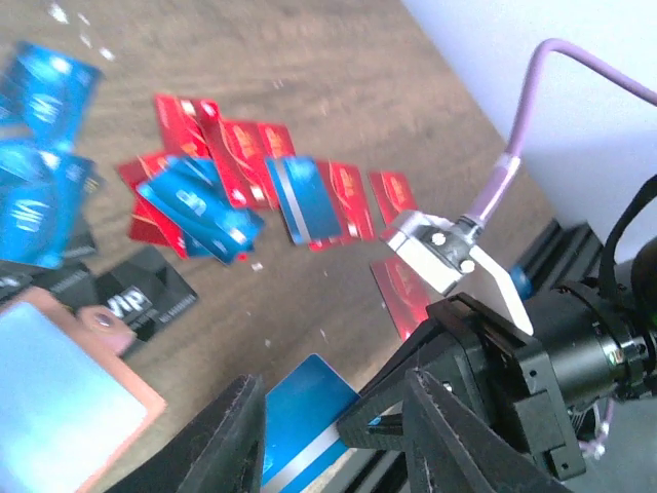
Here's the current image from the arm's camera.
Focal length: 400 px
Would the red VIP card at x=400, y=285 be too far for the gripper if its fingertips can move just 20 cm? Yes.
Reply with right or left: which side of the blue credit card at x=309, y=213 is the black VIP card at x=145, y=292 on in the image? left
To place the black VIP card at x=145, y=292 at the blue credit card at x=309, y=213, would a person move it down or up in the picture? up
